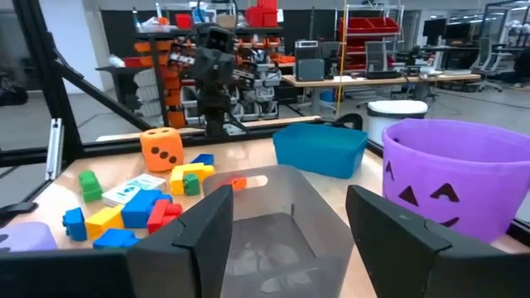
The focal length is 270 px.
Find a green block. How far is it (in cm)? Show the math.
Pixel: (192, 187)
Edges: (190, 174), (193, 194)
Apparent size = sqrt((193 - 190)^2 + (194 - 174)^2) = 20 px
Physical size: about 3.8 cm
Distance = focal length * physical size / apparent size = 270 * 3.8 / 20 = 51.3 cm
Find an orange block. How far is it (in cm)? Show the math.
Pixel: (161, 141)
Edges: (159, 128), (165, 169)
Apparent size = sqrt((165 - 159)^2 + (169 - 128)^2) = 41 px
Physical size: about 9.1 cm
Distance = focal length * physical size / apparent size = 270 * 9.1 / 41 = 59.9 cm
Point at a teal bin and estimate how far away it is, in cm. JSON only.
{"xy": [319, 148], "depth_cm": 53.2}
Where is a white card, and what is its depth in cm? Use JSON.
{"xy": [118, 195], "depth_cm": 45.8}
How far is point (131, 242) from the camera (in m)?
0.33
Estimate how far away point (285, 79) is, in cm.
245.8
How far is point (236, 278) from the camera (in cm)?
21.8
